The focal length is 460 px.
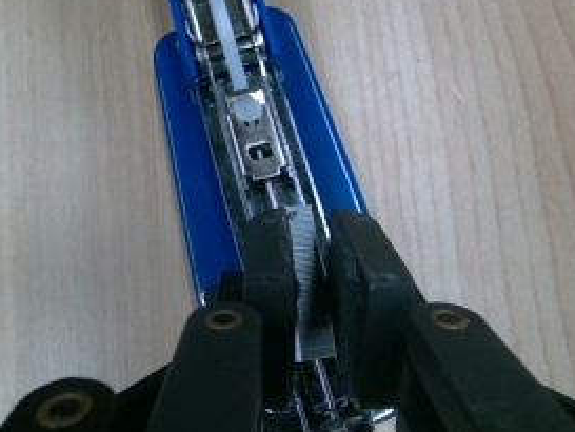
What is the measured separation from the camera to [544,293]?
14.4cm

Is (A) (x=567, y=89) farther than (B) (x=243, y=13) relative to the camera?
Yes

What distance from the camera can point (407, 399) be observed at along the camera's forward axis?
7.5 cm

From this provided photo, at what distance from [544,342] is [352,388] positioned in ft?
0.294

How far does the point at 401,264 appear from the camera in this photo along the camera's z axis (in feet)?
0.260

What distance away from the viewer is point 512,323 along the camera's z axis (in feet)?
0.467

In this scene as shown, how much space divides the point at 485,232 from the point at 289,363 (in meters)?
0.096

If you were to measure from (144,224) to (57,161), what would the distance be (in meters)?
0.037

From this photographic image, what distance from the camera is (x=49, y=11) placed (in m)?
0.162

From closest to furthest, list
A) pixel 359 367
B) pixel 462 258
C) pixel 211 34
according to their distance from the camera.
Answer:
pixel 359 367, pixel 211 34, pixel 462 258

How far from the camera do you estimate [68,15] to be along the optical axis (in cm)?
16.1

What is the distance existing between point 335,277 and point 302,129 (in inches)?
2.51

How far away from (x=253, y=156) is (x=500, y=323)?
0.096m

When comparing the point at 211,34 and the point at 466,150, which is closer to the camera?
the point at 211,34

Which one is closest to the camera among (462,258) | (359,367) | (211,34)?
(359,367)

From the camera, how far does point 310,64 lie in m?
0.150

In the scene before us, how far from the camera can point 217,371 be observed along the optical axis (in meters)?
0.060

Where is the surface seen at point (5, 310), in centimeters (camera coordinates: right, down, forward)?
(-9.0, 3.0, 14.1)

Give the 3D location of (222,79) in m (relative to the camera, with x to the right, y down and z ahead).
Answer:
(-0.018, -0.038, 0.127)

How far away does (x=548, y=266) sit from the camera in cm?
14.6

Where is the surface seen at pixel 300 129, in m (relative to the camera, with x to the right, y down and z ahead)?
(0.004, -0.027, 0.142)
